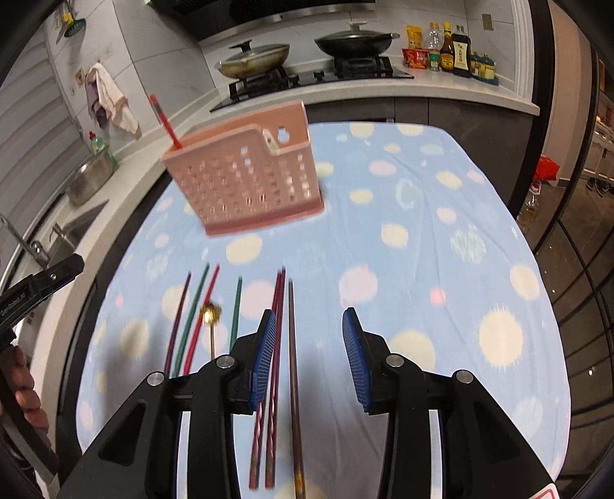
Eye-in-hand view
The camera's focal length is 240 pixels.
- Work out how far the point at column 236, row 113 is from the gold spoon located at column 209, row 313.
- 68.0 centimetres
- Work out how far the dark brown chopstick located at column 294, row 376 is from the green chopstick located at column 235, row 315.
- 9.7 centimetres
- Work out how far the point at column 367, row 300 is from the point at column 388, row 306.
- 2.2 centimetres
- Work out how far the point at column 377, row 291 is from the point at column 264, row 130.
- 24.3 centimetres
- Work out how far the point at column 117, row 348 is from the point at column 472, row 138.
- 112.5 centimetres
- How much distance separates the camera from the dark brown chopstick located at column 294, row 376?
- 19.9 centimetres
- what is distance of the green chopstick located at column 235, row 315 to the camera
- 25.1 centimetres
